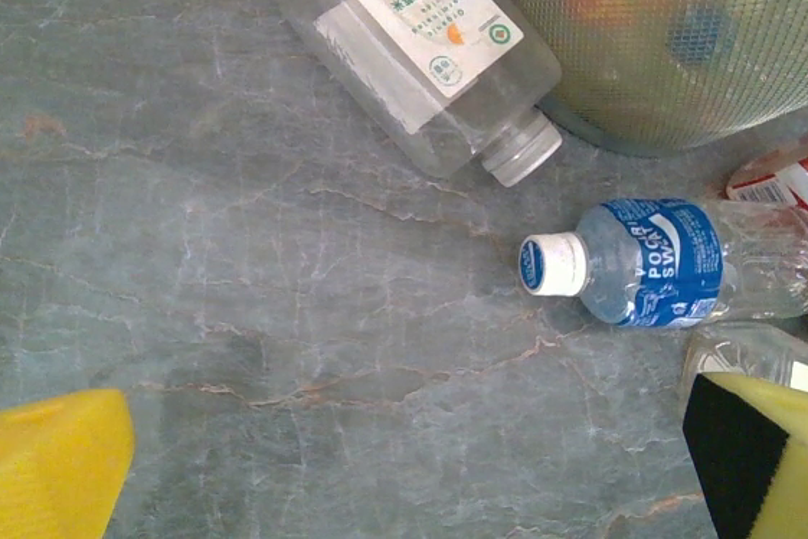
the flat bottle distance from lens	27cm
